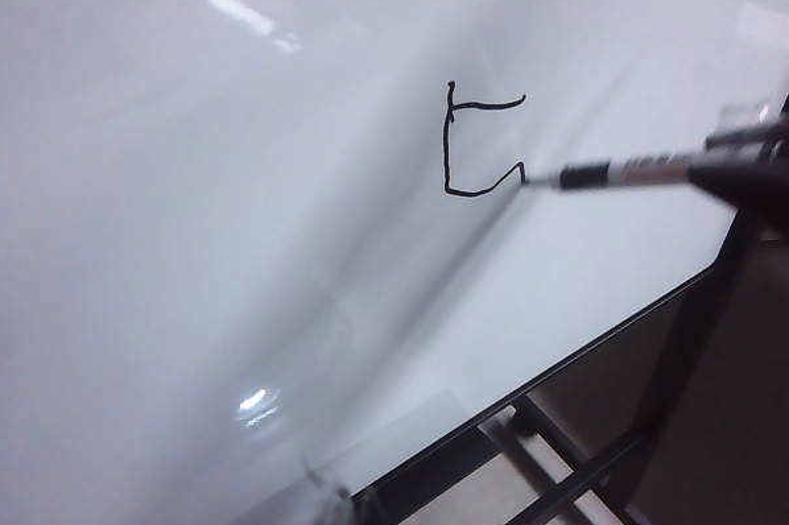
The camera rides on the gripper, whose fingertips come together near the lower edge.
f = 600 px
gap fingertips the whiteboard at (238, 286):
8 inches.
